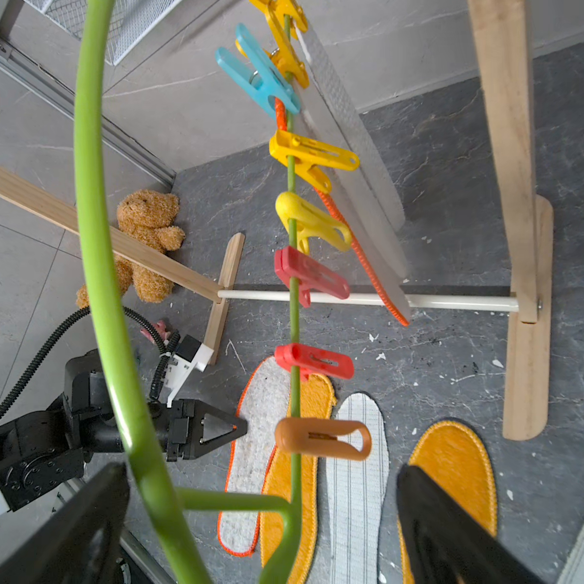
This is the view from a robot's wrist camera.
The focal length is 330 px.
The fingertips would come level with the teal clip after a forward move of 16.2cm.
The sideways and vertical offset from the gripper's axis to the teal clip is 0.2cm to the left and 10.5cm up.
